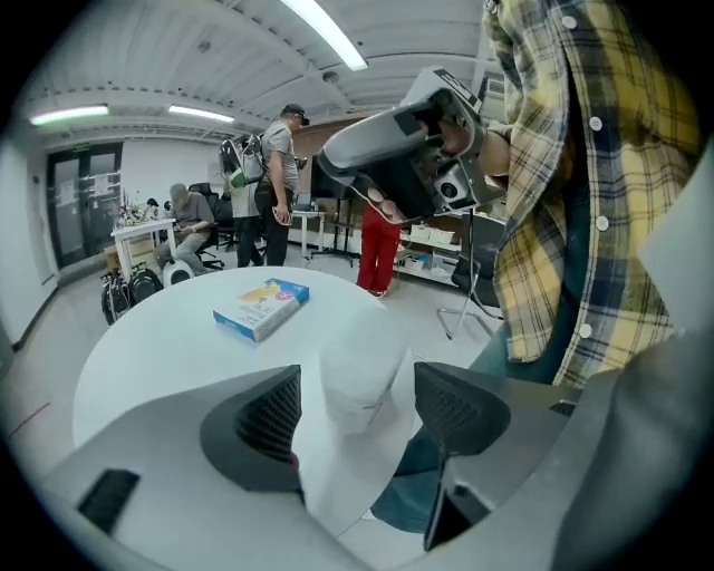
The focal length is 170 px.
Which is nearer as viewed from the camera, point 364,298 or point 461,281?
point 364,298

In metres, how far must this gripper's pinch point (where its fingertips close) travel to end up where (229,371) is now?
0.151

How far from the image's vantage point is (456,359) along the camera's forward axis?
3.423 ft

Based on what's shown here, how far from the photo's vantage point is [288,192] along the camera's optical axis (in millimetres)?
1267

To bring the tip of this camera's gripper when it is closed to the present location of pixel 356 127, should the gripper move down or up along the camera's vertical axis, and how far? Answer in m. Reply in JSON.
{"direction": "up", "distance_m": 0.161}

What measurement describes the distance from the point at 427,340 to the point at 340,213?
2321 millimetres

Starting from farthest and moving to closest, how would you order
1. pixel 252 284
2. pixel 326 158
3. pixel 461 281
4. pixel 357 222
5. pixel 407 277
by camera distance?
1. pixel 357 222
2. pixel 407 277
3. pixel 461 281
4. pixel 252 284
5. pixel 326 158

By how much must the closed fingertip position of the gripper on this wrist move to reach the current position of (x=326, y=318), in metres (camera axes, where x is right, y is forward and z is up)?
(-0.056, 0.138, 0.003)

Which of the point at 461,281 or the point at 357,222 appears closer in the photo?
the point at 461,281

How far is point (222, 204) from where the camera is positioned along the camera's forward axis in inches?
104.21

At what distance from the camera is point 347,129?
0.300 ft

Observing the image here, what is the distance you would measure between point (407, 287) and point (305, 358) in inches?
75.65

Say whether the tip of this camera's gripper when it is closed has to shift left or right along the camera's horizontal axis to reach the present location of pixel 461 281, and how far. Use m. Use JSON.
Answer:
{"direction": "right", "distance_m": 0.783}

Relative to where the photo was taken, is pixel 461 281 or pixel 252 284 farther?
pixel 461 281

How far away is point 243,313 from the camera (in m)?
0.197

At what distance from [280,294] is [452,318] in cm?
163.7

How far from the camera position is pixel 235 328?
0.184 metres

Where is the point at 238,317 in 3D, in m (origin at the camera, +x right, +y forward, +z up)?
(-0.155, 0.189, -0.042)

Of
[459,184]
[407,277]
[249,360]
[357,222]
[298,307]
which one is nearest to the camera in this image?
[459,184]

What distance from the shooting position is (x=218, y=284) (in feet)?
0.970

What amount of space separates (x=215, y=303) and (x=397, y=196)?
12.62 inches

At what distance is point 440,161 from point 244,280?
396 mm

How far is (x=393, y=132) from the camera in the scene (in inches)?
3.59

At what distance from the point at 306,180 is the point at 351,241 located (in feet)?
4.913

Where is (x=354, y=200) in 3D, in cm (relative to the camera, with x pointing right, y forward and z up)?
(-6.7, 252.5, 135.3)

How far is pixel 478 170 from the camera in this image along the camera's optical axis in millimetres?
122

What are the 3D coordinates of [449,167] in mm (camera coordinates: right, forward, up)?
(86, 130, 111)
